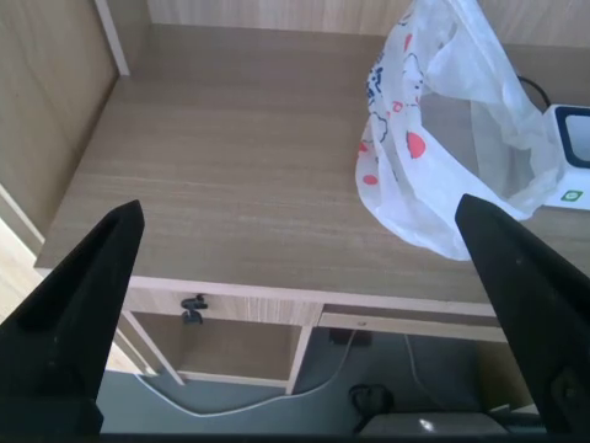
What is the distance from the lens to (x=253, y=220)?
0.450m

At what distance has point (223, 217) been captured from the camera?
0.449 m

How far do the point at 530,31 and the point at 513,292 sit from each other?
0.716 metres

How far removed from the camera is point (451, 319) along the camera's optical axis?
0.492m

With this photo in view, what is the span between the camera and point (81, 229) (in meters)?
0.427

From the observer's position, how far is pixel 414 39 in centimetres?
45.0

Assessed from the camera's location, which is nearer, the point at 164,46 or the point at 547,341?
the point at 547,341

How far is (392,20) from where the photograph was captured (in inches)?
25.62

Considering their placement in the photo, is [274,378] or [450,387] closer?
[274,378]

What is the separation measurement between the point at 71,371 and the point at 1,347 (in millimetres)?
14

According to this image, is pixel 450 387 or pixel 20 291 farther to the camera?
pixel 450 387

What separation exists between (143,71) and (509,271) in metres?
0.597

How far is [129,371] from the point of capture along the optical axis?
0.925 m

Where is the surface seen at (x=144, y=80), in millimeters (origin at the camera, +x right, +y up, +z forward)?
(-216, 201, 573)

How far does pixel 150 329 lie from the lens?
26.59 inches

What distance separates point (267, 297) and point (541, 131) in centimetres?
36.6

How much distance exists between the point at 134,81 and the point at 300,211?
0.317 metres

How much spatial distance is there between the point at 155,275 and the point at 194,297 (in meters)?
0.052

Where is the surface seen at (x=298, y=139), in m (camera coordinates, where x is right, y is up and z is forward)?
(0.002, 0.104, 0.530)

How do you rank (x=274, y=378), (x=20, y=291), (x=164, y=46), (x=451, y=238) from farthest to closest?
(x=274, y=378), (x=164, y=46), (x=20, y=291), (x=451, y=238)

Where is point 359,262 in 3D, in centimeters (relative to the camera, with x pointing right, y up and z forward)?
(6.5, -4.3, 43.2)

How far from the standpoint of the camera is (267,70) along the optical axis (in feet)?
1.986

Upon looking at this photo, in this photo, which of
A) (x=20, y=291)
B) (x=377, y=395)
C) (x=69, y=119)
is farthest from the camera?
(x=377, y=395)
